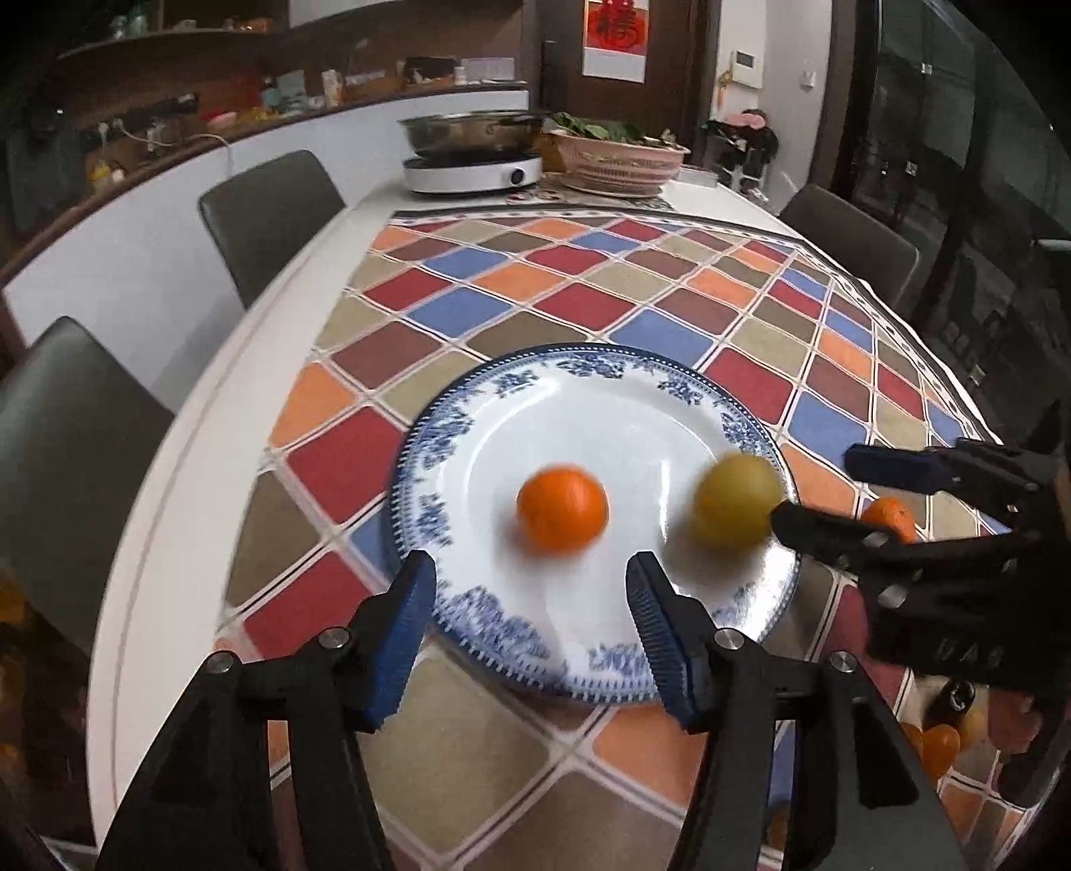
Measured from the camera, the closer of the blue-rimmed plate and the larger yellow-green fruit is the larger yellow-green fruit.
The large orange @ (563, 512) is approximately 1.5 in in width.
